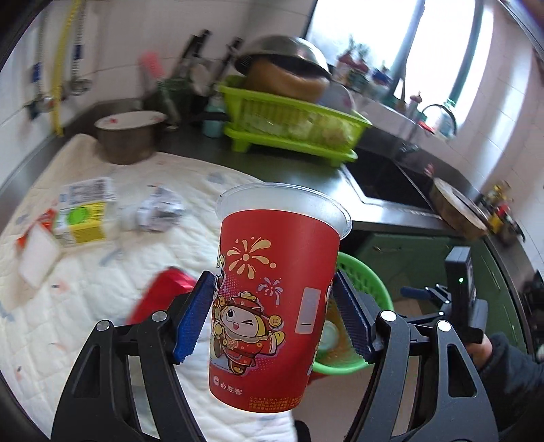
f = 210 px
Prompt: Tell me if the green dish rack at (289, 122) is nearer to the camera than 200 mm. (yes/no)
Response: no

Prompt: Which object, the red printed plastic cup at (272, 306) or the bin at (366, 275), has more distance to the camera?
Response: the bin

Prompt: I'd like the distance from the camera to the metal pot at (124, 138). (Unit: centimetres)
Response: 34.2 cm

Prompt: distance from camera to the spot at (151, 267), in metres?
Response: 0.250 m

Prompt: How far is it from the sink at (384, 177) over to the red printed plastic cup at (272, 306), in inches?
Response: 40.3 in

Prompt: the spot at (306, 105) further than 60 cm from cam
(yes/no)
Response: no

